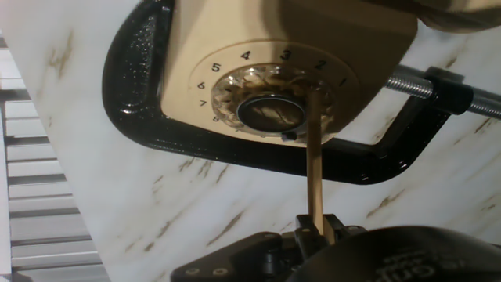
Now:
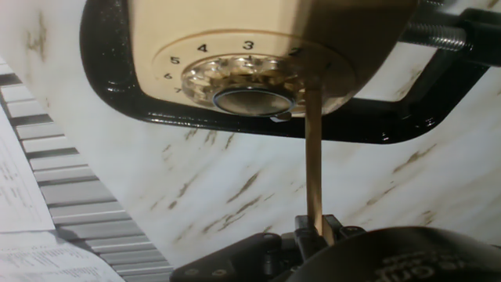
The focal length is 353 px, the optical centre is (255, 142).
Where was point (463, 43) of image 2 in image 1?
[430, 92]
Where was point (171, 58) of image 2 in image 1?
[214, 65]
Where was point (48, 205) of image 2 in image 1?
[12, 242]
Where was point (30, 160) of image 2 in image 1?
[9, 187]
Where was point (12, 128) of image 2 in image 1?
[4, 149]
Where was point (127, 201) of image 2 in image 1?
[102, 240]
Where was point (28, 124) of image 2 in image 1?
[20, 144]
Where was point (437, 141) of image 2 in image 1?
[405, 185]
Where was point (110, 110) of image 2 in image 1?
[112, 134]
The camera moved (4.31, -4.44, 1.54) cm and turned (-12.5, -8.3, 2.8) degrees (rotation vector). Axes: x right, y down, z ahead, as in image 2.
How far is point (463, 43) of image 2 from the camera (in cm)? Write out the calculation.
In image 1: (430, 92)
Lens distortion: small
With the camera's turn undone = (430, 92) rotated by (12.5, 8.3, -2.8) degrees = (508, -11)
Shift in y = -11 - 43 = -54 px
Pixels from centre = -11 - 142 = -153 px
Depth = (focal length · move down - pixels from centre · move ahead) / shift = (353 · (-4.44) - (-153) · 1.54) / (-54) = (-1567.32 - (-235.62)) / (-54) = -1331.7 / (-54) = 24.7 cm
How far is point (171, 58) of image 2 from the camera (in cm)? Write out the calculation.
In image 1: (214, 65)
Lens distortion: small
With the camera's turn undone = (214, 65) rotated by (12.5, 8.3, -2.8) degrees = (258, -19)
Shift in x = 258 - 171 = 87 px
Pixels from centre = 258 - 255 = 3 px
Depth = (focal length · move right - pixels from centre · move ahead) / shift = (353 · 4.31 - 3 · 1.54) / 87 = (1521.43 - 4.62) / 87 = 1516.81 / 87 = 17.4 cm
